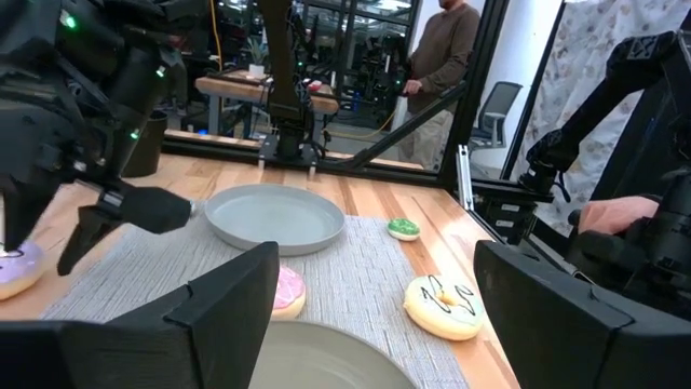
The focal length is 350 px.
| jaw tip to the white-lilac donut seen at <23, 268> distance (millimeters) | 348 |
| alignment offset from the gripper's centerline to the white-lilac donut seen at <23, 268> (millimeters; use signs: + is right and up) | [-290, -103] |
